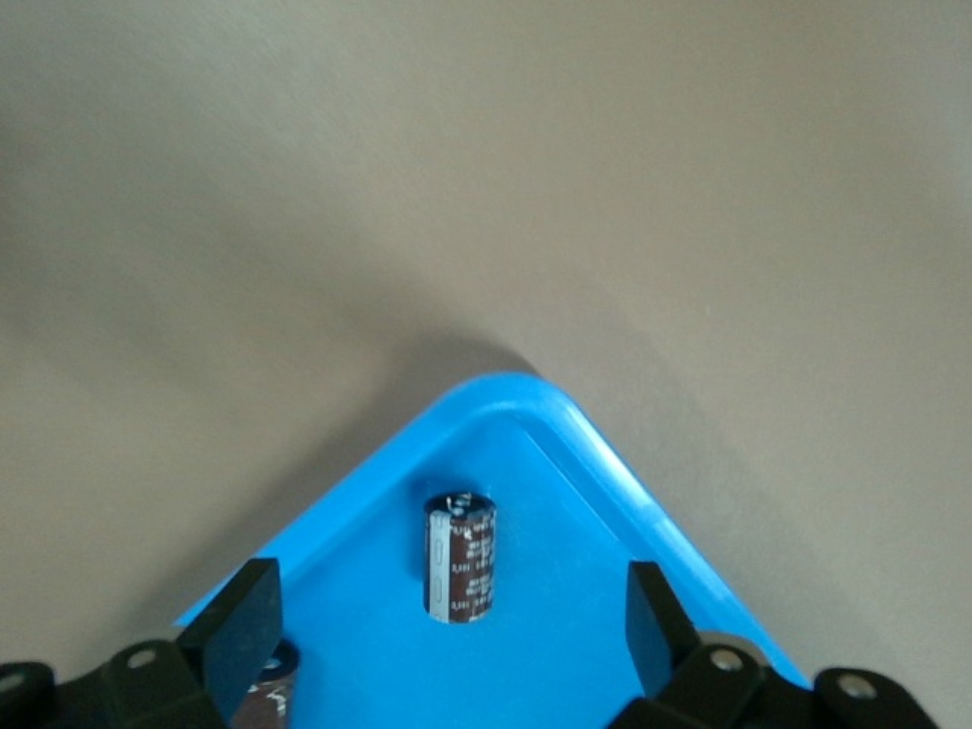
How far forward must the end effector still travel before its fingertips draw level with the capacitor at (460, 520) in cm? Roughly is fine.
approx. 7 centimeters
